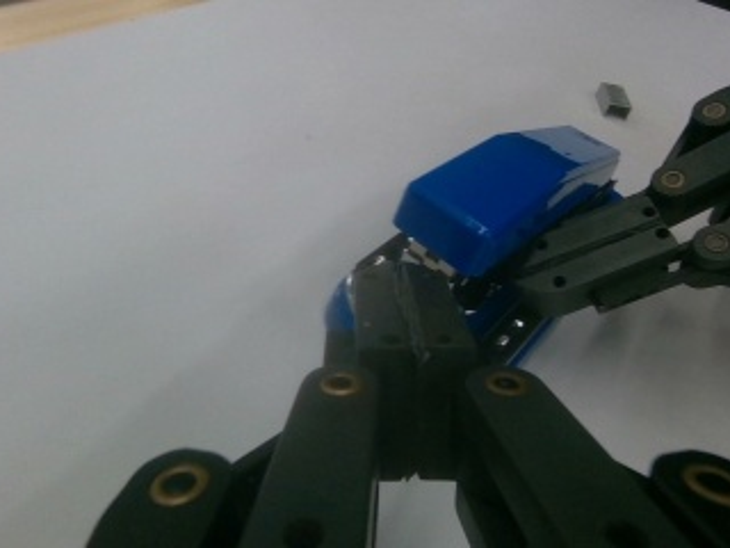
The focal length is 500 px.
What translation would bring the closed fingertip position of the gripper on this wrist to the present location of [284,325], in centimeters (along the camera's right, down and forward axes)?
(-3.1, 0.9, 4.2)

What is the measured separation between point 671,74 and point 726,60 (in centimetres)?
6.3

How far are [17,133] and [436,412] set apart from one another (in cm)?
21.2

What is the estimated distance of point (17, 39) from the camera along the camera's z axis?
0.28 metres

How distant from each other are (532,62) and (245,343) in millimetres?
259

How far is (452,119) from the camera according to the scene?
0.822 ft

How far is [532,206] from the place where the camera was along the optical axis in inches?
4.22

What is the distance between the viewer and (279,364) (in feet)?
0.48

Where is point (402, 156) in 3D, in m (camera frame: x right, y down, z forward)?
(0.017, -0.053, 0.223)

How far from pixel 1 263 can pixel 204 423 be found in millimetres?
90

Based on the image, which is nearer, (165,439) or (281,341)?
(165,439)

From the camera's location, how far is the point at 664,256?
0.12 meters

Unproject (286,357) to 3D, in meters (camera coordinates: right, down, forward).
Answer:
(-0.024, 0.025, 0.148)

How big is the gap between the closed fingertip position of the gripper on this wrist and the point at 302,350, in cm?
4.7

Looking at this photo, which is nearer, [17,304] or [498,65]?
[17,304]

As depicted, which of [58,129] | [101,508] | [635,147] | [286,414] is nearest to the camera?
[101,508]

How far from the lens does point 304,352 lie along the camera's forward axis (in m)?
0.15

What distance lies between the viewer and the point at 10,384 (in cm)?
13.0

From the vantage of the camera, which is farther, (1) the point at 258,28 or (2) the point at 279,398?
(1) the point at 258,28

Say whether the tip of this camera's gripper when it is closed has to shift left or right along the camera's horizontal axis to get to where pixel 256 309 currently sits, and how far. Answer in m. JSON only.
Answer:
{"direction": "left", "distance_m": 0.040}

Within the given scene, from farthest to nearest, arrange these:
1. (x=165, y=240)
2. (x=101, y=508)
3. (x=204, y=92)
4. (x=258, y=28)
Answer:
(x=258, y=28), (x=204, y=92), (x=165, y=240), (x=101, y=508)

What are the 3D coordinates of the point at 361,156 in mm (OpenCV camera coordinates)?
(-2, -52, 219)

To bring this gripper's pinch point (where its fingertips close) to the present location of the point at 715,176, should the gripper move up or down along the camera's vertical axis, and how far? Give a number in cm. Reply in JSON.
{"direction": "up", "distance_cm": 3.2}

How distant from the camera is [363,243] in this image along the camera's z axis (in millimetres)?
184

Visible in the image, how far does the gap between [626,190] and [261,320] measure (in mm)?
178

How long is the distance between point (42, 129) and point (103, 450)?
0.487 feet

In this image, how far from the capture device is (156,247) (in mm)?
169
